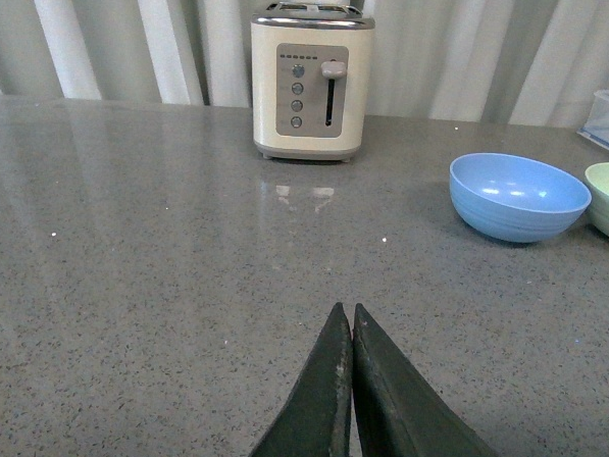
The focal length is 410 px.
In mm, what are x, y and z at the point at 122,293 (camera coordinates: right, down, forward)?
(-149, 53, 331)

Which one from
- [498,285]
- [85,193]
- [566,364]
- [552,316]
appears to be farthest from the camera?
[85,193]

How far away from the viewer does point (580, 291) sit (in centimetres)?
35.5

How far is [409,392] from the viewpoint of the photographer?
0.227ft

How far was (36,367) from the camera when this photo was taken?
26.5cm

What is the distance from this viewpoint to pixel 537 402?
257 mm

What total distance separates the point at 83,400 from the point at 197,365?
0.070 metres

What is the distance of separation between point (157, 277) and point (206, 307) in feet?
0.199

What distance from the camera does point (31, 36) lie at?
2.508ft

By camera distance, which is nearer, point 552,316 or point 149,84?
point 552,316

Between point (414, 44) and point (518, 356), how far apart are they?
0.612 meters

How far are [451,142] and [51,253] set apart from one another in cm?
59.7

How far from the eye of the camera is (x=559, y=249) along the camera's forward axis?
1.352ft

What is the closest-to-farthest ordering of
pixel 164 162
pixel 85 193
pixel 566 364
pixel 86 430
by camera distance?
pixel 86 430 < pixel 566 364 < pixel 85 193 < pixel 164 162

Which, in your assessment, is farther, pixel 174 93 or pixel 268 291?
pixel 174 93

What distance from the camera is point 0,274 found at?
34.5cm

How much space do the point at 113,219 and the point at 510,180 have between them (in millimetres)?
442

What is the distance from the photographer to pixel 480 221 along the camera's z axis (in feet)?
1.294

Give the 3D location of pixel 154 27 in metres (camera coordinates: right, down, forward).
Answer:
(-0.264, -0.355, 0.714)

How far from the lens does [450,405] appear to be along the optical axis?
253mm

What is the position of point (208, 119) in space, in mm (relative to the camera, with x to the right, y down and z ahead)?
(-172, -195, 733)

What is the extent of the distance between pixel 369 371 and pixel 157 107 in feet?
2.681

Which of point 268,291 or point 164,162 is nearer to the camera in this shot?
point 268,291
